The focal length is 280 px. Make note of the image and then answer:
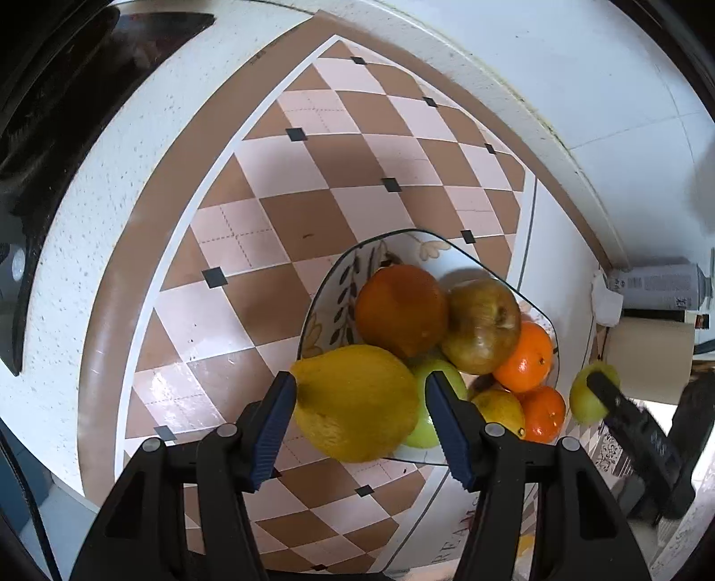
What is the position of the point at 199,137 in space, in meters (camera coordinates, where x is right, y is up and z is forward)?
(-0.118, 0.122, 0.148)

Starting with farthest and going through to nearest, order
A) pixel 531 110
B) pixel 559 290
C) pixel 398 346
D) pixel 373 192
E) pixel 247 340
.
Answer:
pixel 559 290, pixel 531 110, pixel 373 192, pixel 247 340, pixel 398 346

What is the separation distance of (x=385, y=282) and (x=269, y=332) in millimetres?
84

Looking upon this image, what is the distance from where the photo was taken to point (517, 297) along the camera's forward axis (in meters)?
0.215

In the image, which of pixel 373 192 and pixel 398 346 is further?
pixel 373 192

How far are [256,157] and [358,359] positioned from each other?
0.506 feet

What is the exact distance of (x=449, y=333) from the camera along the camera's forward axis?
0.163 metres

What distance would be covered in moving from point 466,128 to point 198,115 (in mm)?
254

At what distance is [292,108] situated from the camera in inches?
6.73

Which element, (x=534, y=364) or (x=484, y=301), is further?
(x=534, y=364)

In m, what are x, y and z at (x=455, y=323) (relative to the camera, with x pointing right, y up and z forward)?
(0.058, -0.012, 0.160)

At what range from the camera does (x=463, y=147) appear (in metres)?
0.227

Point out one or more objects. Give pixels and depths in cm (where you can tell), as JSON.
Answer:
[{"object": "patterned plate", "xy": [333, 286], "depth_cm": 16.0}, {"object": "large yellow lemon", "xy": [353, 402], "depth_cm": 10.9}, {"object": "paper roll", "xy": [648, 358]}, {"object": "small lemon", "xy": [498, 409], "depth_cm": 18.2}, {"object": "brownish apple", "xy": [483, 326], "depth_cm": 15.3}, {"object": "green apple", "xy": [441, 366]}]

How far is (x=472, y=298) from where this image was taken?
158 mm

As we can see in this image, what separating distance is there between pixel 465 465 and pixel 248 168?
8.01 inches

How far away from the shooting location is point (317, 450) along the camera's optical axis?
0.183 meters

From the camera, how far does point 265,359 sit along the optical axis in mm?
171

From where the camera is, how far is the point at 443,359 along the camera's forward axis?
16.7 centimetres
